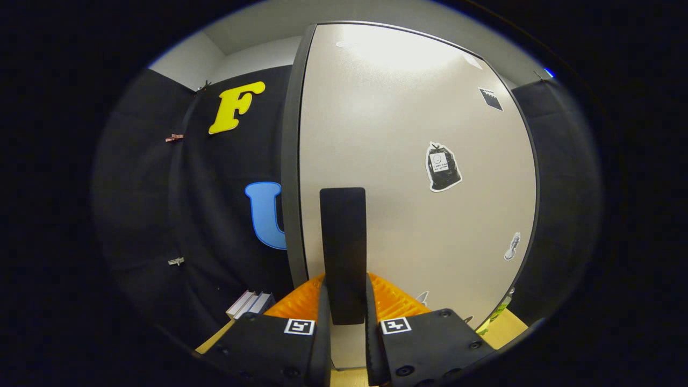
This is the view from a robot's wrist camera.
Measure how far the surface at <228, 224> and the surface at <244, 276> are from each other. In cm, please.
Approximately 25.6 cm.
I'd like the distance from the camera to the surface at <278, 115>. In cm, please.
Approximately 57.8 cm.
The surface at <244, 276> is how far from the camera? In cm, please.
Approximately 57.6 cm.
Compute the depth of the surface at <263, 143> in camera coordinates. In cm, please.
Approximately 57.9 cm.
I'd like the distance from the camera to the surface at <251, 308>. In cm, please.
Approximately 30.1 cm.
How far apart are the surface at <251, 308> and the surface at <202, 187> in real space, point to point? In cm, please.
Approximately 57.4 cm.
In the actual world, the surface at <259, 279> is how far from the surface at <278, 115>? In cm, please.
Approximately 75.5 cm.
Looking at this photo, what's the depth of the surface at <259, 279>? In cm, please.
Approximately 58.9 cm.
